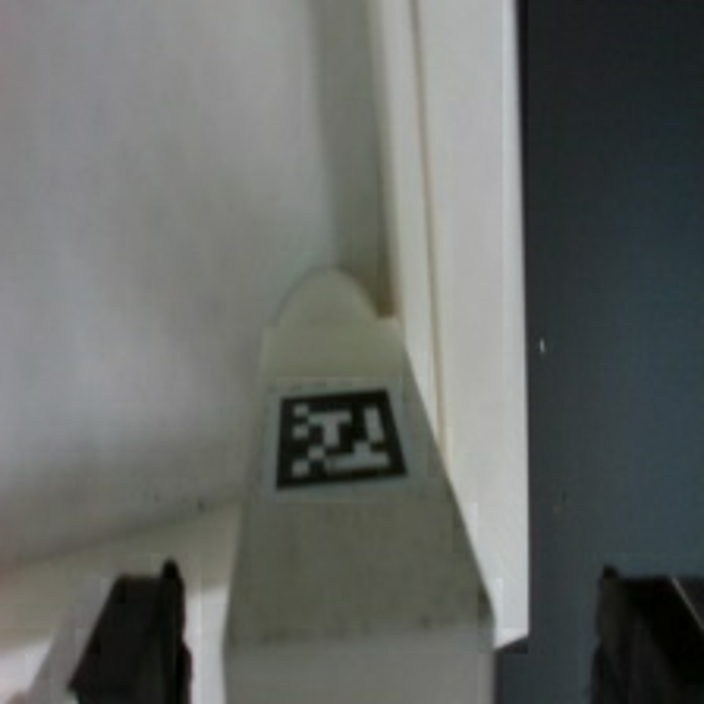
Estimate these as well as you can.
Operator: Tell me if point (633, 171) is farther away than point (403, 312). Return a boolean.
Robot: True
Operator: Measure the straight-line distance from point (441, 158) to point (155, 202). Roughly is fine.
Robot: Somewhere around 7 centimetres.
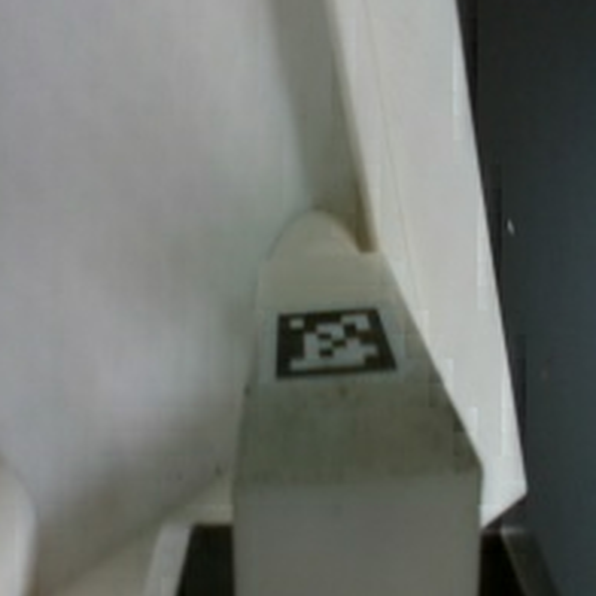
Operator: Tell me if point (381, 196) is farther away than point (211, 332). Return a boolean.
Robot: False
Operator: Measure the straight-line distance from point (177, 290) to point (314, 126). Roughly is fine.
Robot: Somewhere around 5 centimetres.
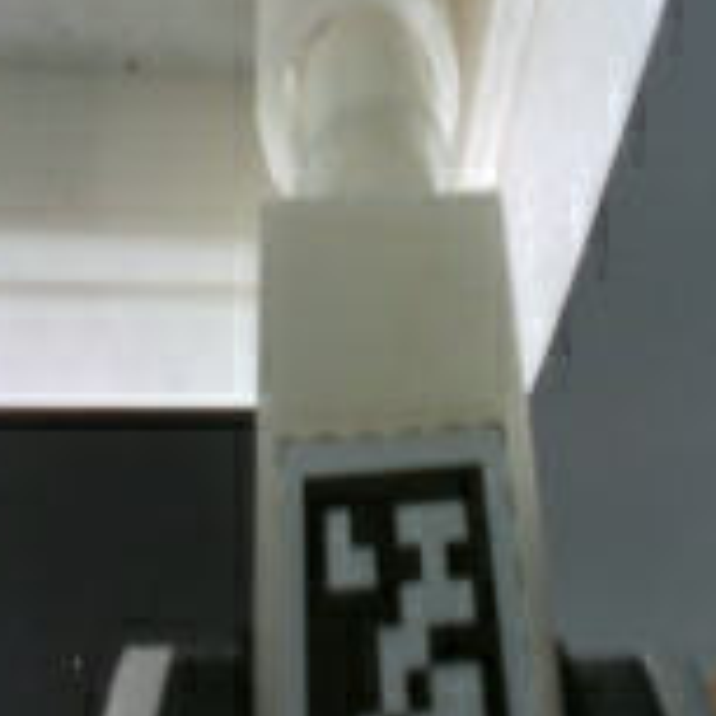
Operator: Tell me if point (713, 259) is farther away than point (245, 114). Return a boolean.
Robot: True
Operator: Measure the straight-line distance from point (222, 156) to point (591, 479). Roughly is fine.
Robot: Somewhere around 15 centimetres.
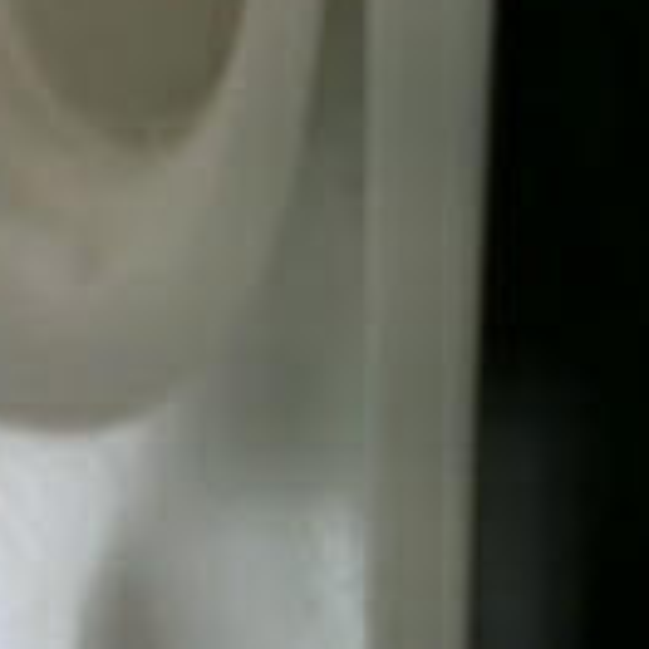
Operator: Measure the straight-line distance from point (115, 607) to point (312, 528). Roughly is fine.
Robot: Somewhere around 2 centimetres.
